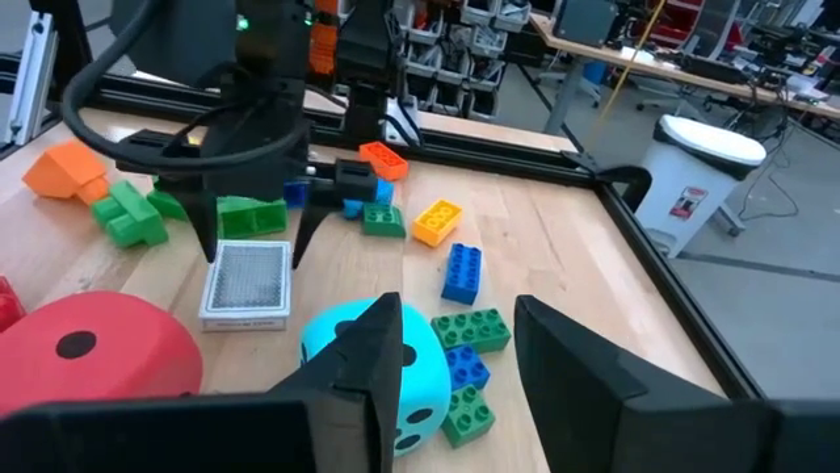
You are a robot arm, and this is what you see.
(1) Which edge of the image, left or right, should be trimmed inward to remove the white card pack at pixel 246,300 while keeping the blue brick at pixel 465,255?
Solution: Left
(2) Suppose the lens faces south horizontally: is the white card pack at pixel 246,300 more to the west or east of the image centre?
Solution: East
